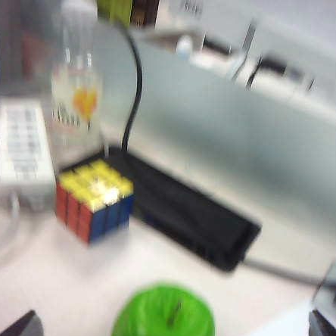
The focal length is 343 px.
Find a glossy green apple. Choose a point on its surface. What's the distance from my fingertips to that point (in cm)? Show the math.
Where the fingertips would meet: pixel (174, 314), depth ≈ 9.6 cm
Glossy green apple: pixel (163, 324), depth ≈ 24.8 cm
Forward = object depth − fingertip depth = 24.8 − 9.6 = 15.2 cm
Right of the fingertips ≈ -2.2 cm
Down from the fingertips ≈ 6.6 cm
Distance = √(forward² + right² + down²) = √(15.2² + (-2.2)² + 6.6²) = 16.7 cm
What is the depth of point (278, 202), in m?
0.490
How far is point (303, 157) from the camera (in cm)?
44.3
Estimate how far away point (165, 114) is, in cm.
52.1
